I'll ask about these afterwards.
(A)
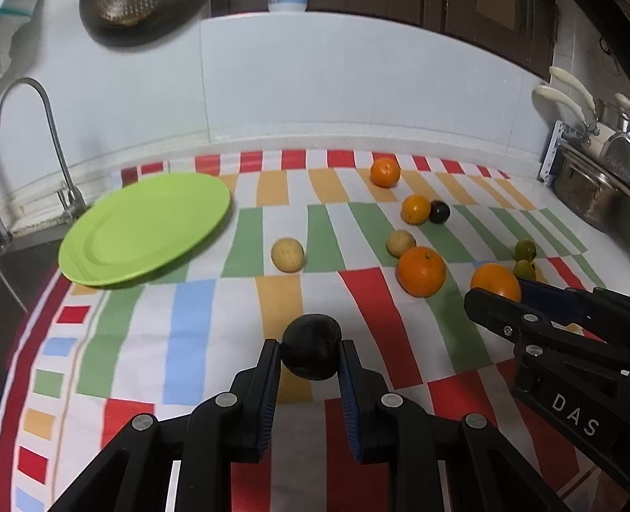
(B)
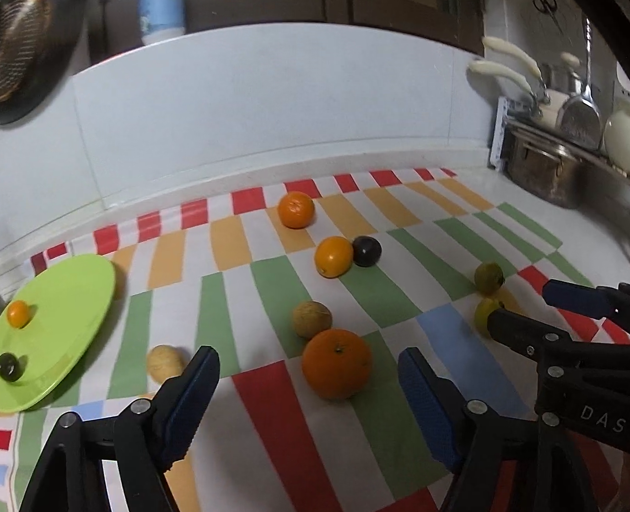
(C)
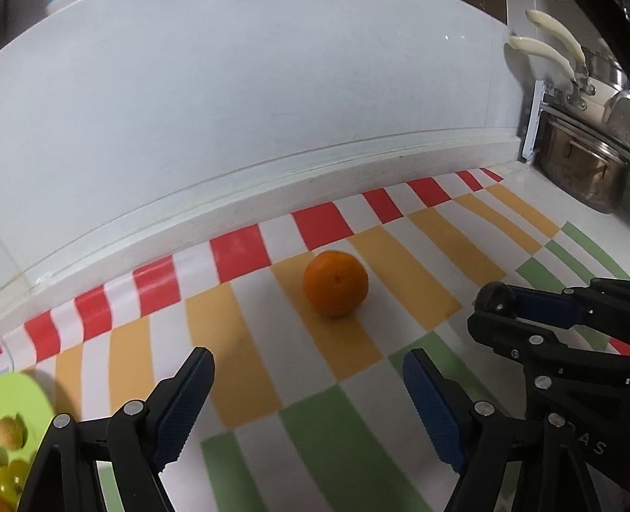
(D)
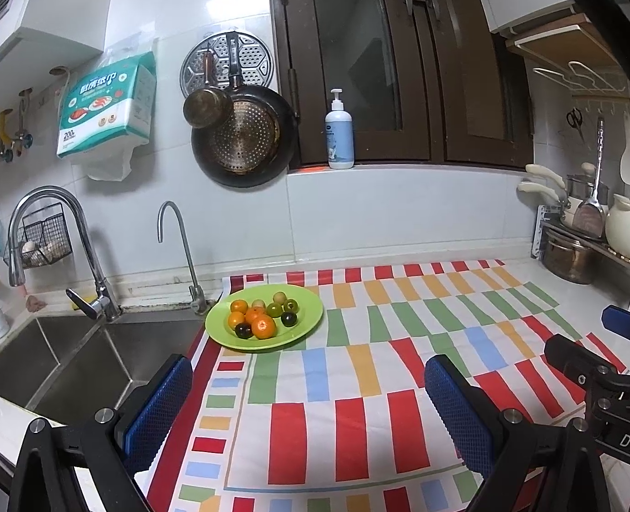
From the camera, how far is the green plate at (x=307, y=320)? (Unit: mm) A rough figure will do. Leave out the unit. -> 474
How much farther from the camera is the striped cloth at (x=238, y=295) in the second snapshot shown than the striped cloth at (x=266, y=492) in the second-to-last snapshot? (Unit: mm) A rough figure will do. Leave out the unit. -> 131
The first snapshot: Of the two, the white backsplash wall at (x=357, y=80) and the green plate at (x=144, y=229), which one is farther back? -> white backsplash wall
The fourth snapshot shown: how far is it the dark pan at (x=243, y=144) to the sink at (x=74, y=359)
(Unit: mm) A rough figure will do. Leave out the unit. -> 604
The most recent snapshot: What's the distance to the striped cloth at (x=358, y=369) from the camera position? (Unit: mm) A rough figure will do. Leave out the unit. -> 373
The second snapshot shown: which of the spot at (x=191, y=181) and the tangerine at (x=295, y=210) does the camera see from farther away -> spot at (x=191, y=181)
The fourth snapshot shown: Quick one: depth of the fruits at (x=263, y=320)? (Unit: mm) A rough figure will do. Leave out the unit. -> 444
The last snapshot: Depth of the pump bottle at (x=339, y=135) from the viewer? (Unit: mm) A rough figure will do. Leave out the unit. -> 578
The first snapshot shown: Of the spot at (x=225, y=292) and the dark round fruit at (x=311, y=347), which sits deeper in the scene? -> spot at (x=225, y=292)
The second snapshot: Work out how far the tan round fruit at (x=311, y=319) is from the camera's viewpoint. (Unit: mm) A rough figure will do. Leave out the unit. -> 177
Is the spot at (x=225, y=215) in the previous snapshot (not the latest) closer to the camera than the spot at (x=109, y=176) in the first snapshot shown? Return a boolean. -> True
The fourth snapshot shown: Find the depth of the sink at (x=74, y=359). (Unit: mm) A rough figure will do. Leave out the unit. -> 421
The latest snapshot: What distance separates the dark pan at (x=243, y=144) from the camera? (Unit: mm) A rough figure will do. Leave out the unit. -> 526
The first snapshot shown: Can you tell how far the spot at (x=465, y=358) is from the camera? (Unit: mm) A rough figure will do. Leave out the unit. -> 171
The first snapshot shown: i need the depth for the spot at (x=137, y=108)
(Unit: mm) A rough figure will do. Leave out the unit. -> 335
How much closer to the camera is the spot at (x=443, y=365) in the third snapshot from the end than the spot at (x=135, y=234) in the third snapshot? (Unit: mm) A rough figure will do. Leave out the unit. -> 31
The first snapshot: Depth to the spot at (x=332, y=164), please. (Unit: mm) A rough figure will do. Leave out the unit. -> 418
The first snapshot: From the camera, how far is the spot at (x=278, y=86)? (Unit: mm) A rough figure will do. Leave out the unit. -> 366
